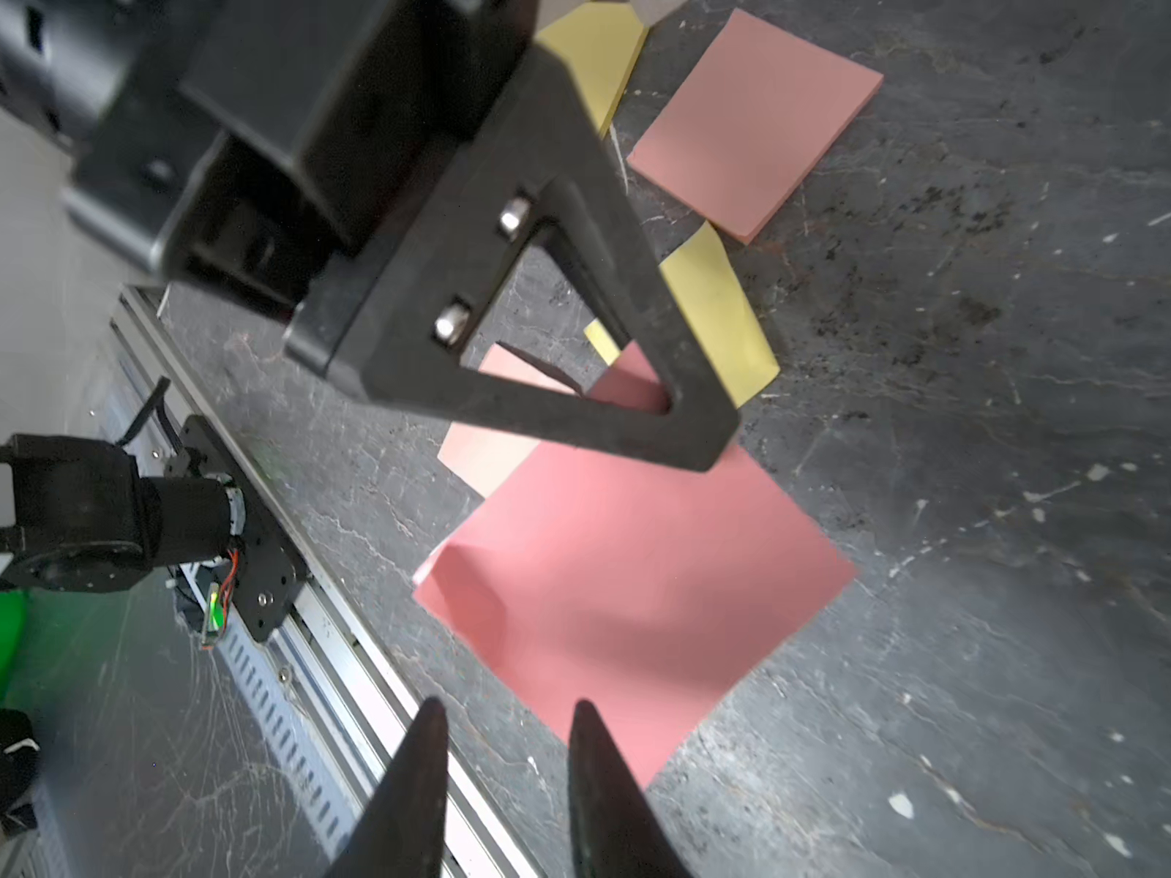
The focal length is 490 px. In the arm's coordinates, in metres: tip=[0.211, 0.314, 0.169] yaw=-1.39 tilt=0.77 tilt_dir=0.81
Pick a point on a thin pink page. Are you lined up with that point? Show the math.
Thin pink page: at (769, 99)
Spot straight below the gripper: (567, 682)
Error right in the picture ≈ 0.049 m
Error up in the picture ≈ 0.215 m
Picture right, in the arm's axes = (cos(yaw), sin(yaw)) = (cos(-1.39), sin(-1.39)) = (0.180, -0.984)
Picture up, in the arm's axes = (-sin(yaw), cos(yaw)) = (0.984, 0.180)
Move = error right * picture right + error up * picture up = 0.049 * (0.180, -0.984) + 0.215 * (0.984, 0.180) = (0.220, -0.010) m
Target = tip + move = (0.211, 0.314) + (0.220, -0.010) = (0.431, 0.304) m
Length of the move = sqrt(0.220^2 + (-0.010)^2) = 0.220 m
Lined up (within 0.02 m)? 0.220 >= 0.02, so no
